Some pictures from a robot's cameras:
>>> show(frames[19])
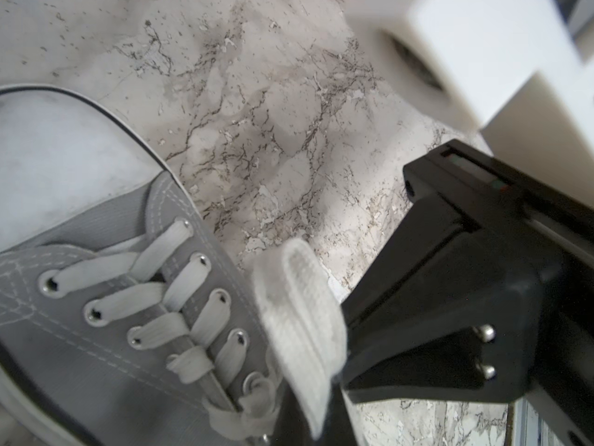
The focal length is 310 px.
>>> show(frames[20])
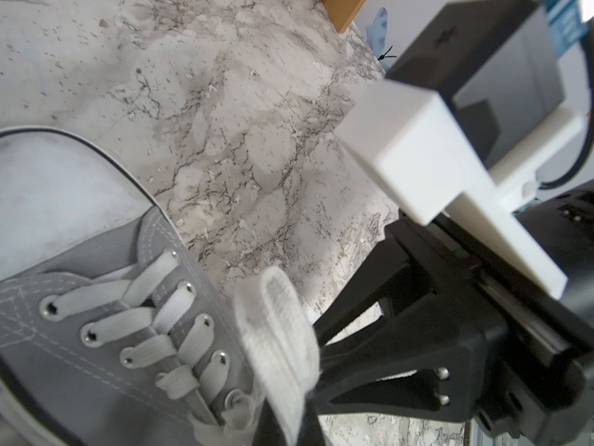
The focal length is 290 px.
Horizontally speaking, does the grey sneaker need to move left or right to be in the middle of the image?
right
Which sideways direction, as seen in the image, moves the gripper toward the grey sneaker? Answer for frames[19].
left
